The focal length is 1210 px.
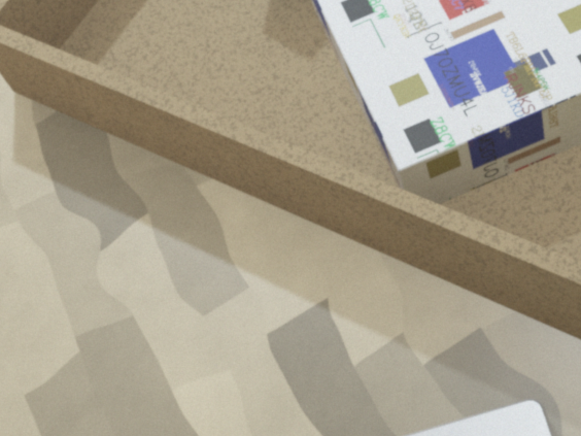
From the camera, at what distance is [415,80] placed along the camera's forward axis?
0.768 metres

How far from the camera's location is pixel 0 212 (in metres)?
0.872

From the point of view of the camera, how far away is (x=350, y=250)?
787 mm

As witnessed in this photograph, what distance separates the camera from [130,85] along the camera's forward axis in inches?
31.54

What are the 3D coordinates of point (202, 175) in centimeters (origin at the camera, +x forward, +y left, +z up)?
(84.6, 6.1, 2.9)

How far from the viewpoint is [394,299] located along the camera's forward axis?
762 millimetres

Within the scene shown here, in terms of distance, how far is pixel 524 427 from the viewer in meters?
0.687

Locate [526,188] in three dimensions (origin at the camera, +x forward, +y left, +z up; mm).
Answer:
(773, -151, 19)

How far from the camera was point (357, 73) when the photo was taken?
0.782m

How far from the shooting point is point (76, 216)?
854mm

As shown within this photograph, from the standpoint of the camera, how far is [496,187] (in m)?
0.779
